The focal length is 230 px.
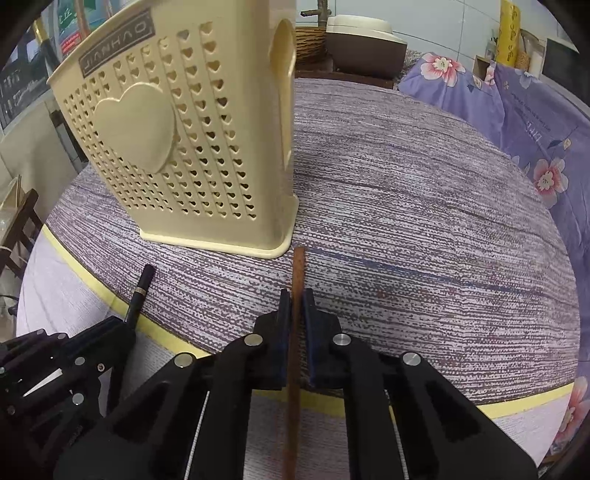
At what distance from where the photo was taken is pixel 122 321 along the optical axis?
0.110 m

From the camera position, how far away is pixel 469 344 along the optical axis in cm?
10.0

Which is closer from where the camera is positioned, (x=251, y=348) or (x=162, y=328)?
(x=251, y=348)

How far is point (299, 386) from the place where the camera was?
0.328ft

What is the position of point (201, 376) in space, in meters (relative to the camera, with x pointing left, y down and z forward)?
(0.033, 0.049, 0.065)

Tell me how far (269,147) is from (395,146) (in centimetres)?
20.2

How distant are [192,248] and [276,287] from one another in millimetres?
71

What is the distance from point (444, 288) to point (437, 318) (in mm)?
23

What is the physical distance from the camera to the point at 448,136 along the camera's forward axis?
25.3 centimetres

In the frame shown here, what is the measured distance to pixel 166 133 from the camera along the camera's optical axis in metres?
0.079

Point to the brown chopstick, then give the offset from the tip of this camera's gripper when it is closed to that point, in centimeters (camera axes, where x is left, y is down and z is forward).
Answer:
(298,267), offset (-0.1, -1.9, 1.0)

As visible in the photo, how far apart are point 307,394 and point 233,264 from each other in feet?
0.307

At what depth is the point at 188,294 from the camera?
134 mm

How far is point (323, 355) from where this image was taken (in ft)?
0.244

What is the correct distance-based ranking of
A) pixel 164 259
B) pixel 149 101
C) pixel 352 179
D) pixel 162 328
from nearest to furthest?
pixel 149 101 < pixel 162 328 < pixel 164 259 < pixel 352 179

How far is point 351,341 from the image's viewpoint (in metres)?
0.078

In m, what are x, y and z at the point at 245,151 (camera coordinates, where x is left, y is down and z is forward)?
(0.020, -0.035, 0.086)
